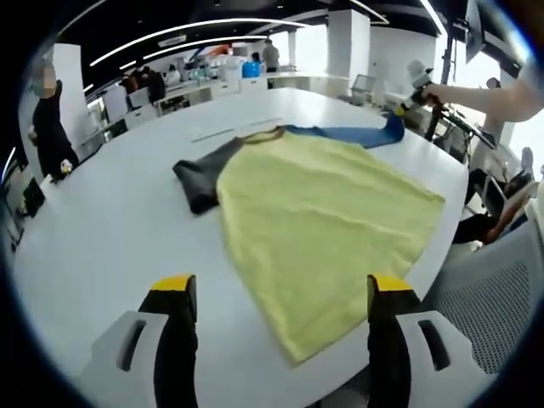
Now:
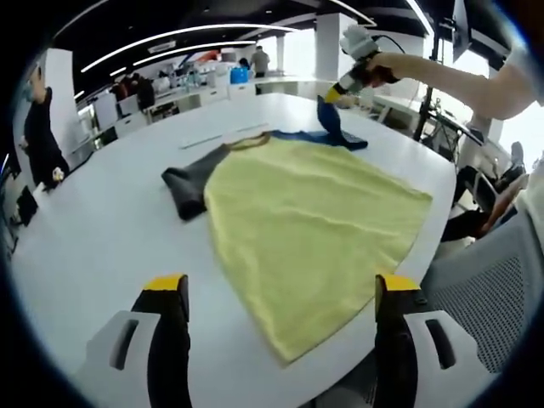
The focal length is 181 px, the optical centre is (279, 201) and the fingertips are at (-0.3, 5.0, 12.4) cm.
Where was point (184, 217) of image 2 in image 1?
[196, 211]
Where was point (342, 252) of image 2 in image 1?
[355, 252]
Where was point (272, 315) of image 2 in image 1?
[284, 314]
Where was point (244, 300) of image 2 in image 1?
[255, 298]
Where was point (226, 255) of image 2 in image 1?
[238, 251]
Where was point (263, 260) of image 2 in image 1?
[275, 257]
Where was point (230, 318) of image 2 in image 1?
[241, 316]
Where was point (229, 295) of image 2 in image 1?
[240, 292]
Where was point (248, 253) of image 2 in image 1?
[261, 250]
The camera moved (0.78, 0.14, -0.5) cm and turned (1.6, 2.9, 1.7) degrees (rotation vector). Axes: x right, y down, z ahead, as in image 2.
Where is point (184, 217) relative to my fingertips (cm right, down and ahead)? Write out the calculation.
Match in image 1: (196, 211)
Lens distortion: small
With the camera's turn undone = (196, 211) rotated by (-1.6, -2.9, -1.7) degrees = (185, 219)
Shift in y = 219 − 217 = 2 px, too small to triangulate
Estimated depth ≈ 25.8 cm
Right of the camera ≈ -15.1 cm
Down from the camera ≈ 2.5 cm
Offset = (right, down, depth) − fingertips = (-15.1, 2.5, 25.8) − (-0.3, 5.0, 12.4) = (-14.8, -2.5, 13.4) cm
Between the fingers? no
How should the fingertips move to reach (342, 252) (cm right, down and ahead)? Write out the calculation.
Match in image 1: (355, 252)
Lens distortion: small
With the camera's turn undone = (355, 252) rotated by (-1.6, -2.9, -1.7) degrees = (347, 254)
Shift in x = 347 − 342 = 5 px, too small to triangulate
Estimated depth ≈ 21.0 cm
Right of the camera ≈ 7.8 cm
Down from the camera ≈ 6.4 cm
Offset = (right, down, depth) − fingertips = (7.8, 6.4, 21.0) − (-0.3, 5.0, 12.4) = (8.1, 1.4, 8.6) cm
Between the fingers? no
